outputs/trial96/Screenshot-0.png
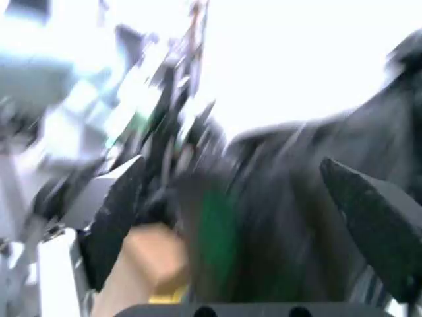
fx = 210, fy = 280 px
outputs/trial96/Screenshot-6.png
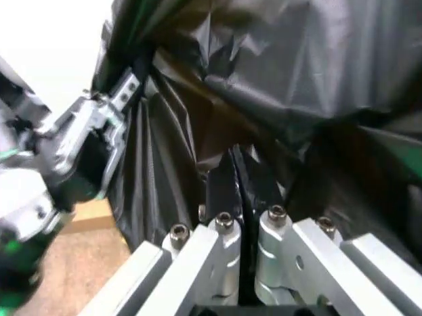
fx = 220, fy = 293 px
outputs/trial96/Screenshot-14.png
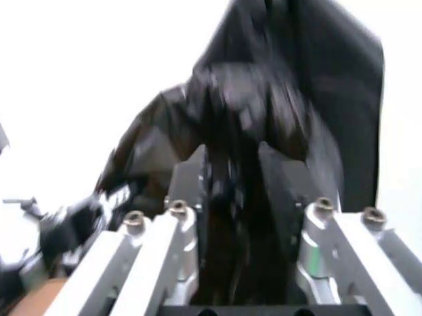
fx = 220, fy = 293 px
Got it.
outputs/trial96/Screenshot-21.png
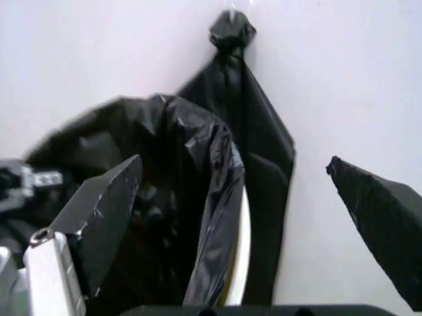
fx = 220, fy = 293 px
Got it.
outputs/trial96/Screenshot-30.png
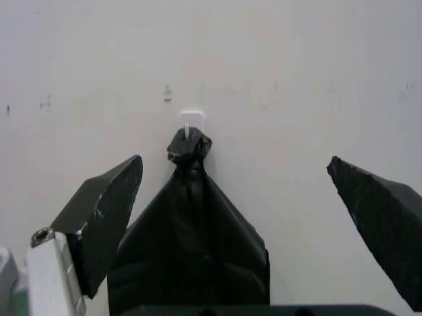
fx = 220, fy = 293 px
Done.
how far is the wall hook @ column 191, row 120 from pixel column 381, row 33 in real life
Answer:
approx. 0.374 meters
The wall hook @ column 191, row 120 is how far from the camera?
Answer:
approx. 0.434 meters
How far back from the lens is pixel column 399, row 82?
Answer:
approx. 0.393 meters
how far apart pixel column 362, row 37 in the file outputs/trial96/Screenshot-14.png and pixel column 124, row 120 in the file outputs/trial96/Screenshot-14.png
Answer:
approx. 0.445 meters
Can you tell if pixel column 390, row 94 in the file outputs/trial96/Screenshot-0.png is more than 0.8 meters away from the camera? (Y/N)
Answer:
N
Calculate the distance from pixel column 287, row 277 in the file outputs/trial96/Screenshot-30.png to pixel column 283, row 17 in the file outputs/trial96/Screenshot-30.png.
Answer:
approx. 0.369 meters
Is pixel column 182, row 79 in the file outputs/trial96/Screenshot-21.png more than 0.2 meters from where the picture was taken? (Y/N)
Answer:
Y
